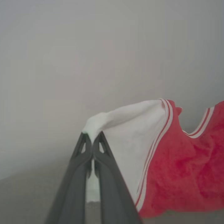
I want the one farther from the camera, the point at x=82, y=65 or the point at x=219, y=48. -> the point at x=219, y=48
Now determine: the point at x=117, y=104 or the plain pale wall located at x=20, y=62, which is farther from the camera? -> the point at x=117, y=104
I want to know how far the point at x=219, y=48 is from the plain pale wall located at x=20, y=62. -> ~46.7 centimetres
